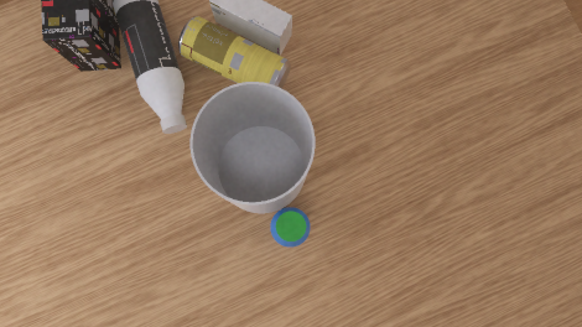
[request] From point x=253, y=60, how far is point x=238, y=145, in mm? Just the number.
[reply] 107
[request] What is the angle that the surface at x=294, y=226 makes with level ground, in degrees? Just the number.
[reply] 0
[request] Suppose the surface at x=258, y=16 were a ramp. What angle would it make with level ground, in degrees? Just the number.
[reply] 1
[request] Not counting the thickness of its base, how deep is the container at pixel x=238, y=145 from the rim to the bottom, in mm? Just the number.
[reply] 163
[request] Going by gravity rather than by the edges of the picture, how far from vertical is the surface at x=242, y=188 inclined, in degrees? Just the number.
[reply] 90
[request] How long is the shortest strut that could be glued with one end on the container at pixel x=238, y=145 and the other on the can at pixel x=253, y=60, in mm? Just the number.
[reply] 29
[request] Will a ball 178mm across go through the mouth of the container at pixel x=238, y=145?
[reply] no
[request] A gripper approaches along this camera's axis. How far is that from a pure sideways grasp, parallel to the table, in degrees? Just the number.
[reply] 81
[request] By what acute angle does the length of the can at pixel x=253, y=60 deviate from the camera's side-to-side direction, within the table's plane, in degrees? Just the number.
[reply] 26
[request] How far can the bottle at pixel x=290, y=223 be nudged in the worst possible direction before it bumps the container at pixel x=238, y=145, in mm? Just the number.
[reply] 5
